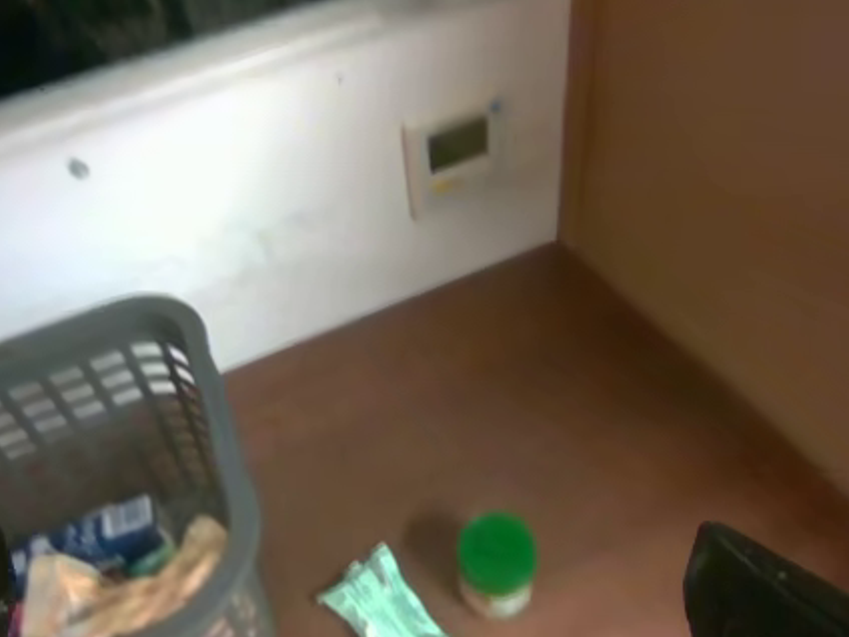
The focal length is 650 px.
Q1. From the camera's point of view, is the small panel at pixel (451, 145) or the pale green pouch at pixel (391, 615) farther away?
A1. small panel

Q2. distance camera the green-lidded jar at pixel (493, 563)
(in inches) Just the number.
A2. 21.5

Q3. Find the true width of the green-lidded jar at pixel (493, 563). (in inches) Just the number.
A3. 2.5

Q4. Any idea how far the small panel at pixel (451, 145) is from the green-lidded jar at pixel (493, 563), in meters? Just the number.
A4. 0.468

